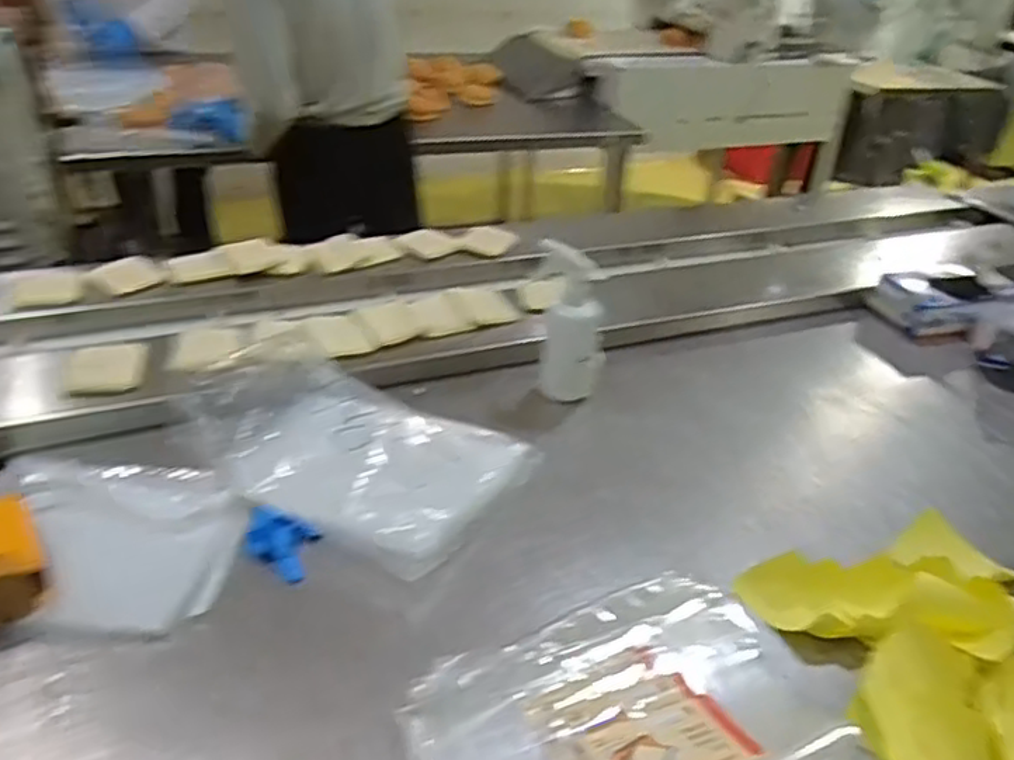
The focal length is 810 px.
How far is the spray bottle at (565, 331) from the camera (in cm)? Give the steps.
Edge pixels: (566, 244), (572, 403)
Real size ≈ 21.3 cm
Size in pixels = √((572 − 566)² + (403 − 244)²) = 159 px
Depth = focal length × real size ÷ size in pixels = 810 × 21.3 ÷ 159 = 108.5 cm
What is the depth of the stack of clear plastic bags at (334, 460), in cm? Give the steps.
Edge pixels: (187, 384), (477, 516)
Real size ≈ 37.4 cm
Size in pixels = √((477 − 187)² + (516 − 384)²) = 319 px
Depth = focal length × real size ÷ size in pixels = 810 × 37.4 ÷ 319 = 95.0 cm
